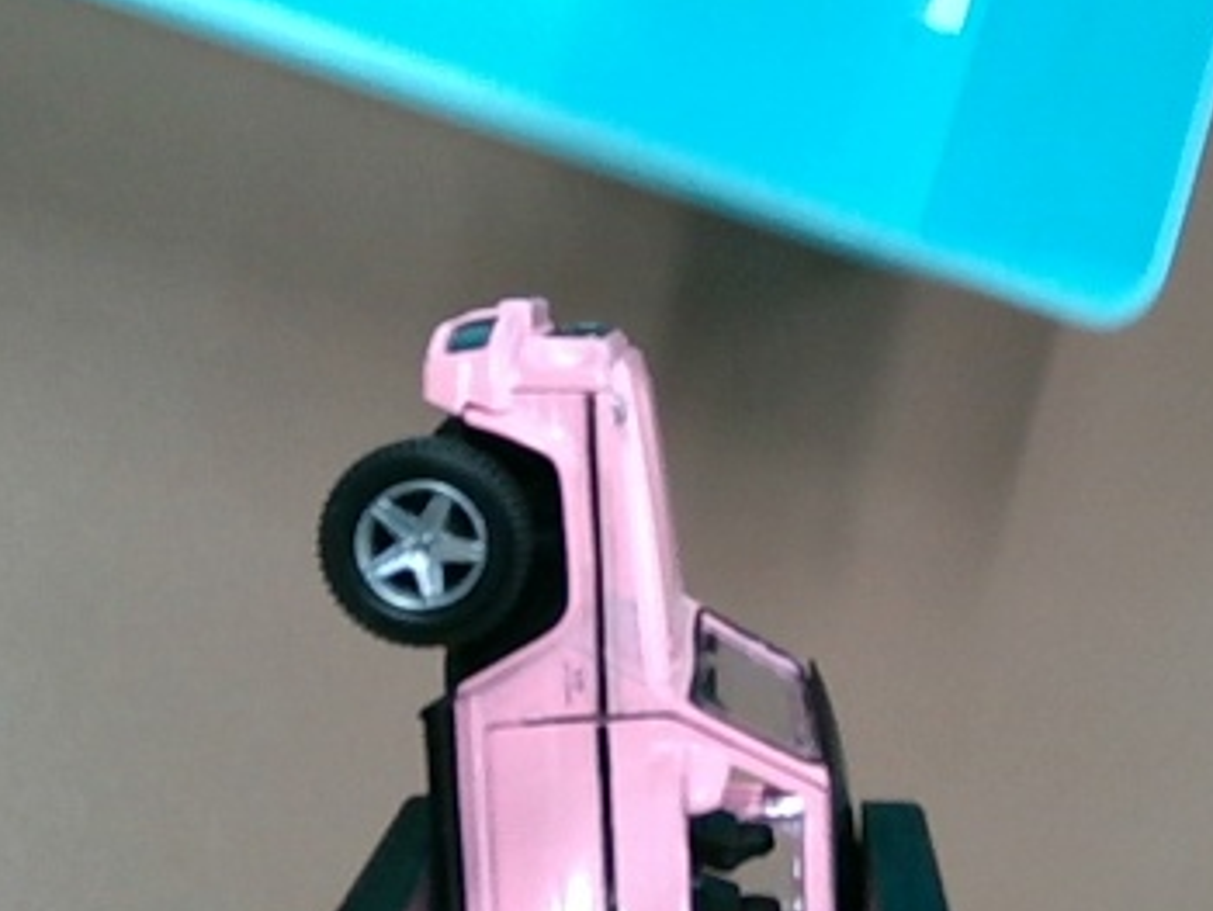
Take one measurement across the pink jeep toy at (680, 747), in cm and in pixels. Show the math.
Actual span ≈ 4.2 cm
Endpoints: (436, 784), (830, 725)
Span in pixels = sqrt((830 - 436)^2 + (784 - 725)^2) = 398 px
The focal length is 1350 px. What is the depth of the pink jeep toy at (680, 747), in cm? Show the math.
Depth = focal length * actual span / span in pixels = 1350 * 4.2 / 398 = 14.2 cm
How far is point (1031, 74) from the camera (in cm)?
31.9
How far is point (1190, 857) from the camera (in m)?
0.402
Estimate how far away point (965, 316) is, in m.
0.362
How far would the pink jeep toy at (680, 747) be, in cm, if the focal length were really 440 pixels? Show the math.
Depth = focal length * actual span / span in pixels = 440 * 4.2 / 398 = 4.6 cm
